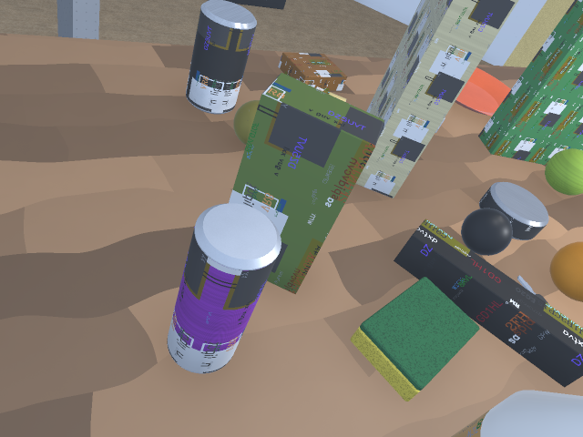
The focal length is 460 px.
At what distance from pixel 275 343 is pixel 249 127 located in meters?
0.26

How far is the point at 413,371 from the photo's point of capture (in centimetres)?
37.0

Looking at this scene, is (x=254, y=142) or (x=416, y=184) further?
(x=416, y=184)

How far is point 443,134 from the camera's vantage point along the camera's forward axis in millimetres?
761

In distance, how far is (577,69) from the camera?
66.6 cm

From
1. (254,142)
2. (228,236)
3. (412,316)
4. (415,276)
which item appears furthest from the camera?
(415,276)

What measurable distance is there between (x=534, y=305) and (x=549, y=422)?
25.5 cm

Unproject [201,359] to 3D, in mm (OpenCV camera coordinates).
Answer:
(-64, 100, 323)

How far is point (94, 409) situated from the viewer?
0.30 m

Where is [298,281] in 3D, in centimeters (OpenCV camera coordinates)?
(0.6, 5.7, 41.2)

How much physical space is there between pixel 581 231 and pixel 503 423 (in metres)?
0.55

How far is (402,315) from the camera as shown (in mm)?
409

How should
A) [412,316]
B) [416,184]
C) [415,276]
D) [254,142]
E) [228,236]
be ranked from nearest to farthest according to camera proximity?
1. [228,236]
2. [254,142]
3. [412,316]
4. [415,276]
5. [416,184]

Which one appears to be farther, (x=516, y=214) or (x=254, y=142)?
(x=516, y=214)

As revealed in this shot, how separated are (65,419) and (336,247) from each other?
29.1 cm

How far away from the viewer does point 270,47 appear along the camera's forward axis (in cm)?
261.0

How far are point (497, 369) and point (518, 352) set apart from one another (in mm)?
39

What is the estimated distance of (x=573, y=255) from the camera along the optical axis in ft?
1.72

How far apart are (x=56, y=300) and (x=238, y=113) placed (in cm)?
29.0

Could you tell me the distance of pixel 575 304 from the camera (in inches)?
21.53

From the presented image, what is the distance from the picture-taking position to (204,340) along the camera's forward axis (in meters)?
0.31

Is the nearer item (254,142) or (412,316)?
(254,142)

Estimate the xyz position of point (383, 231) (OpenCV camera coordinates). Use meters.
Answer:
(0.107, 0.015, 0.530)
